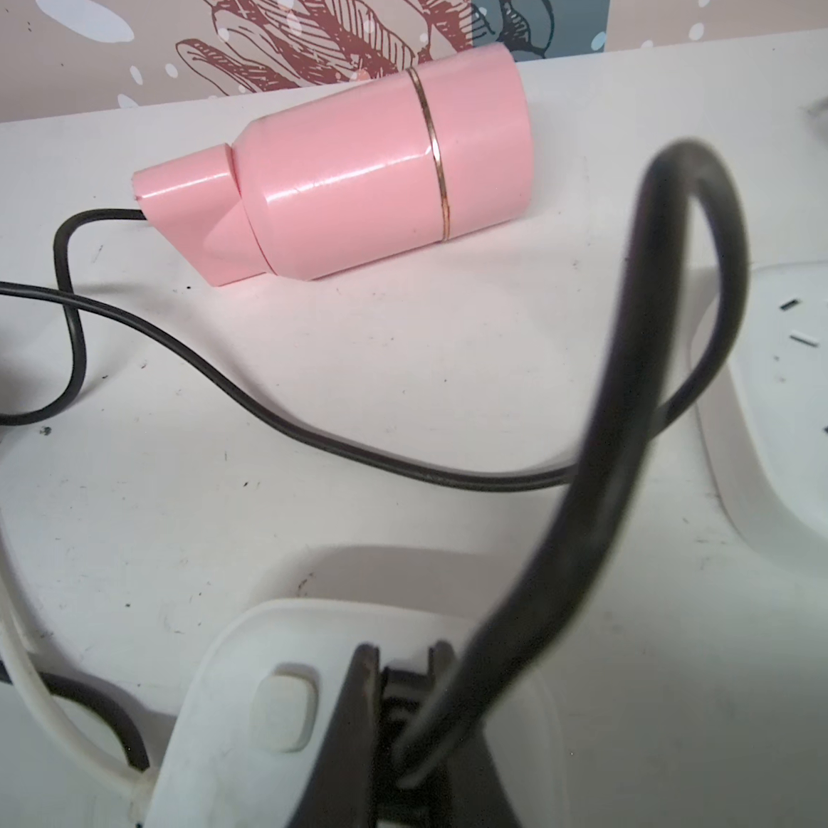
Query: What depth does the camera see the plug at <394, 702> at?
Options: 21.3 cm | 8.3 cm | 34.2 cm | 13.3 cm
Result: 8.3 cm
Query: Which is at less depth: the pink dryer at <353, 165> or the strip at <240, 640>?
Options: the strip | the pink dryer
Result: the strip
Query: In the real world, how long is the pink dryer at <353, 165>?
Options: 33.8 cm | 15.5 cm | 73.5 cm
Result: 15.5 cm
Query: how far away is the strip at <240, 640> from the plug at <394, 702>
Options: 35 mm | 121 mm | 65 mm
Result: 65 mm
